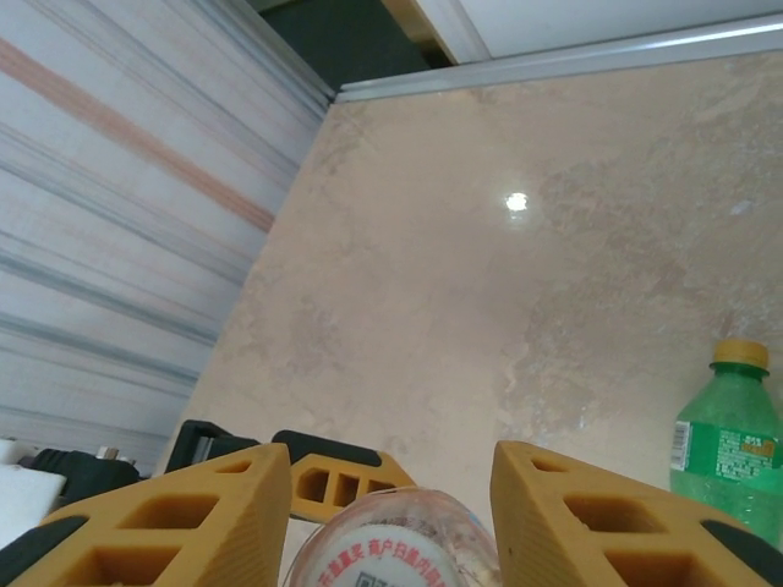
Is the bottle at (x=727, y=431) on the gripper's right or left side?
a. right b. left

a

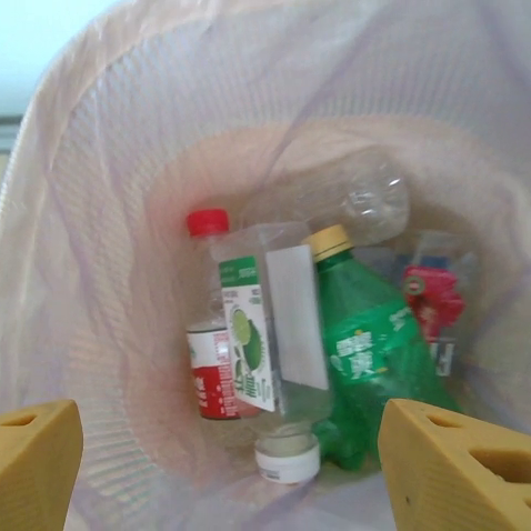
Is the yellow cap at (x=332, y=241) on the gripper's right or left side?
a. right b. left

a

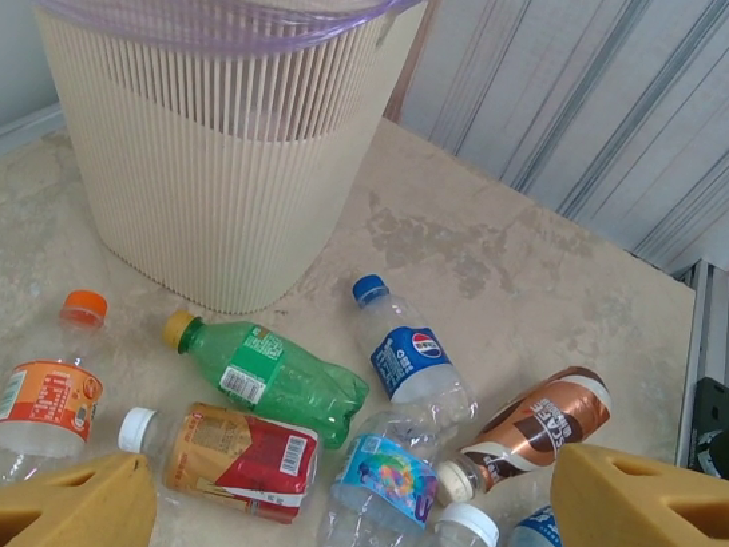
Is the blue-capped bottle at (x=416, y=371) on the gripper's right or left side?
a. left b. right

b

